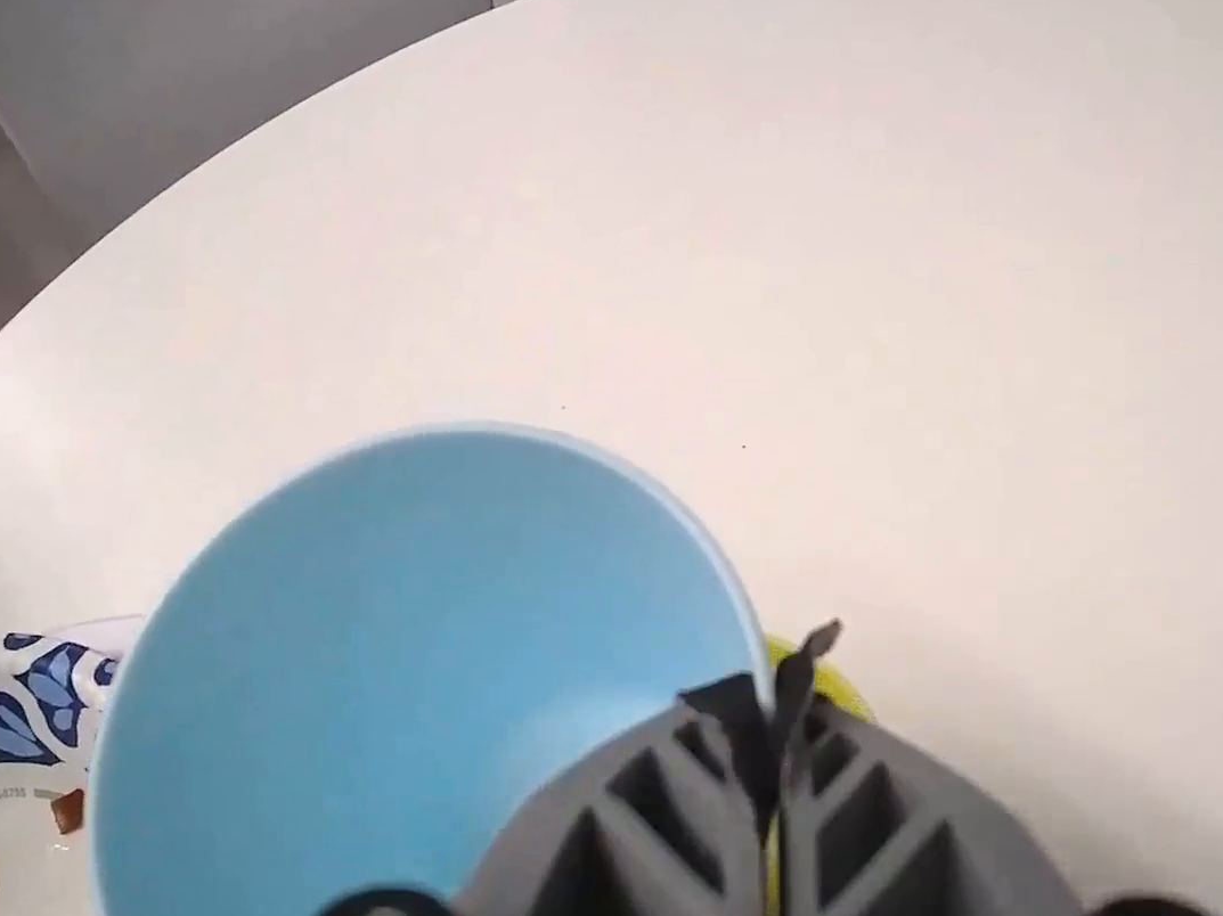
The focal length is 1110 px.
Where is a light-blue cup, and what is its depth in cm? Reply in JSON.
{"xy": [439, 614], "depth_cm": 16.8}
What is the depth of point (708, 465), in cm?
36.5
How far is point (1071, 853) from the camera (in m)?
0.262
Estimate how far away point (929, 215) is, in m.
0.432
